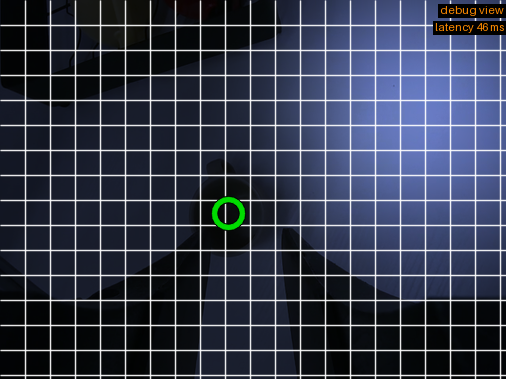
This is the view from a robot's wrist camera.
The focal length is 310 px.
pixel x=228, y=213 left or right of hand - left
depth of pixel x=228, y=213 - 11.5 inches
